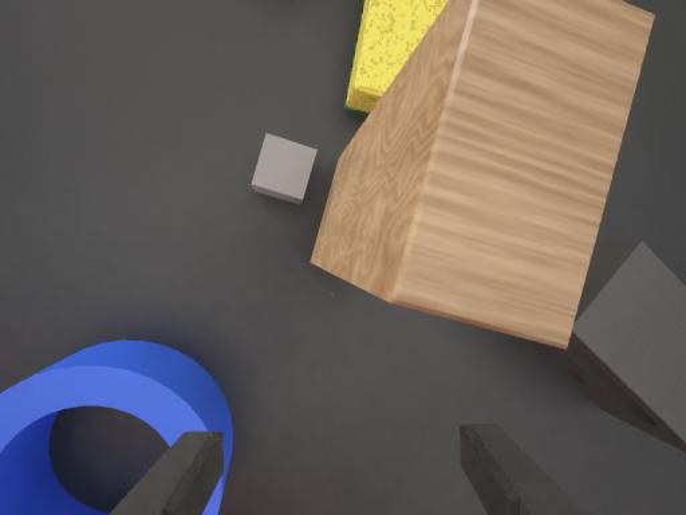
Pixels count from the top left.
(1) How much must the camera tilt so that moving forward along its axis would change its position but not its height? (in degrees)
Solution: approximately 81°
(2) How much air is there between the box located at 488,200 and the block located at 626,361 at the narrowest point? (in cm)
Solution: approximately 8 centimeters
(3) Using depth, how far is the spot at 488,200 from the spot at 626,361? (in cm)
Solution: approximately 17 centimeters
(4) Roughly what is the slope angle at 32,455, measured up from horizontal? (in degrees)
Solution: approximately 90°
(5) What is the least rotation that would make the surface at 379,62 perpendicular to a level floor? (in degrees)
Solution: approximately 90°
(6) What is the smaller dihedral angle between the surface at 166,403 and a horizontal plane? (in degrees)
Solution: approximately 0°
